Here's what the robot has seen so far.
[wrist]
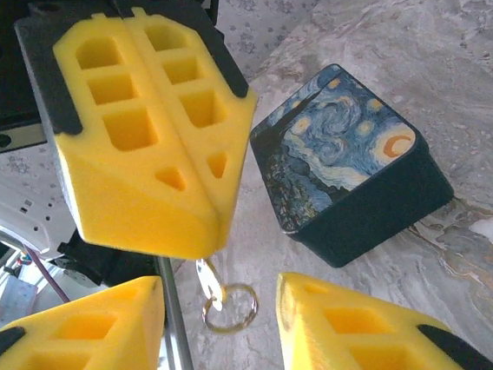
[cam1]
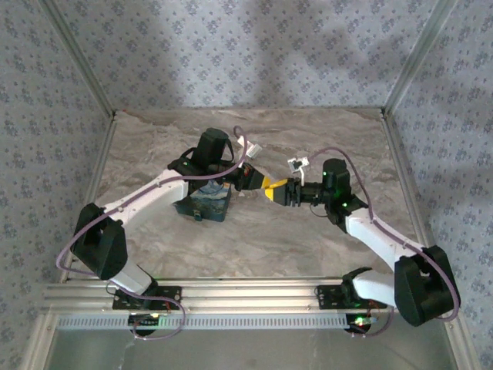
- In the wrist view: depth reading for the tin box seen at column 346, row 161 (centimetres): 27.5
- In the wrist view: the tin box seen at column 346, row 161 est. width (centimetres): 12.8
